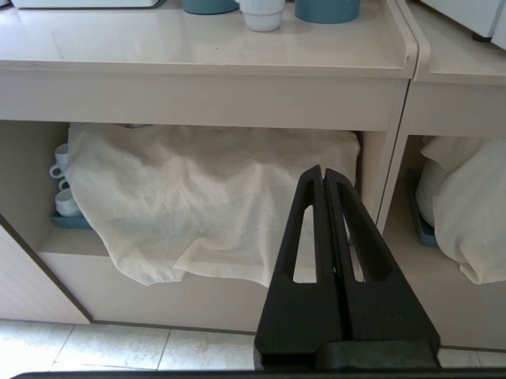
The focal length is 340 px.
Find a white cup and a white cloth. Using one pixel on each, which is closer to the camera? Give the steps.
White cup: pixel (67, 206), depth ≈ 85.7 cm
White cloth: pixel (184, 188), depth ≈ 77.1 cm
Compare the depths: 77.1 < 85.7
Closer: white cloth
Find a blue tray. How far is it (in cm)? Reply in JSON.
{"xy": [422, 228], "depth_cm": 84.2}
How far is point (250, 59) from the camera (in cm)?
47.8
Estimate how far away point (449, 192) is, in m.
0.72
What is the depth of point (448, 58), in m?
0.48
